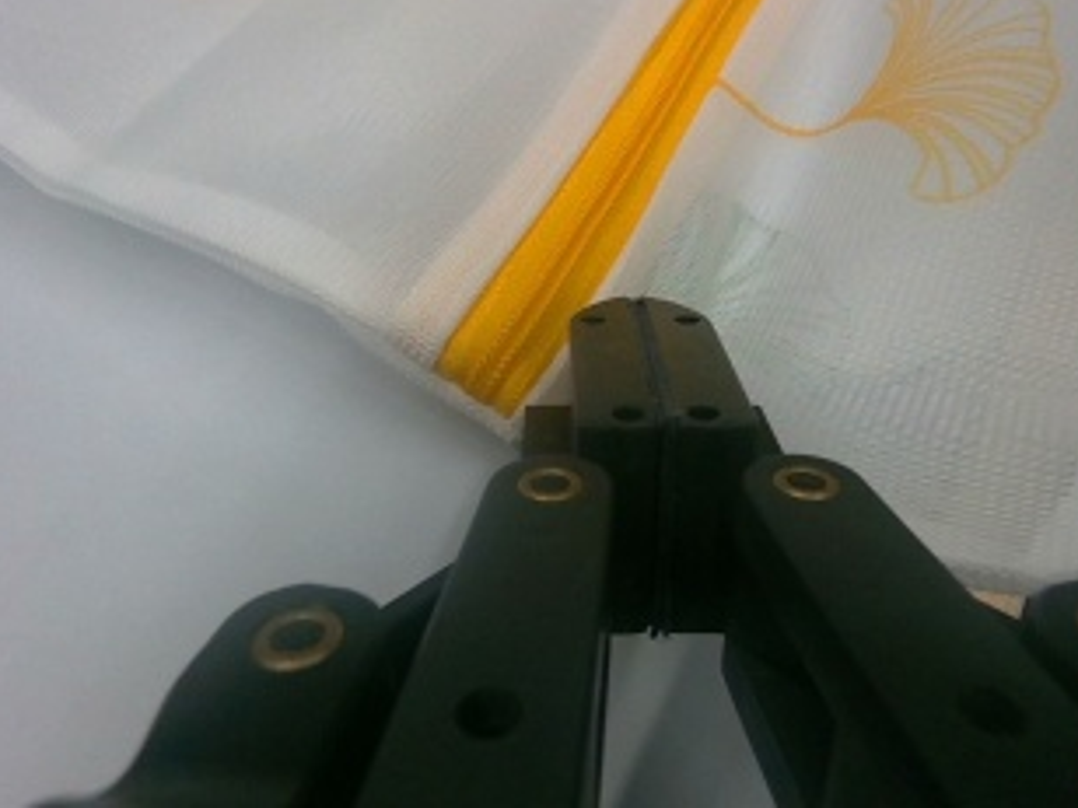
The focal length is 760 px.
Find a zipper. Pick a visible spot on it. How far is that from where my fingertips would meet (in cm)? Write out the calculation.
Where the fingertips would meet: at (618, 355), depth ≈ 10.8 cm
Zipper: at (614, 194), depth ≈ 12.1 cm
Ahead = object depth − fingertip depth = 12.1 − 10.8 = 1.3 cm
Right of the fingertips ≈ 0.0 cm
Down from the fingertips ≈ -2.6 cm
Total distance = √(ahead² + right² + down²) = √(1.3² + 0.0² + (-2.6)²) = 2.9 cm
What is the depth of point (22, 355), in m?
0.118
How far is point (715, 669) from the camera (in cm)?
9.7
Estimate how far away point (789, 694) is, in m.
0.068
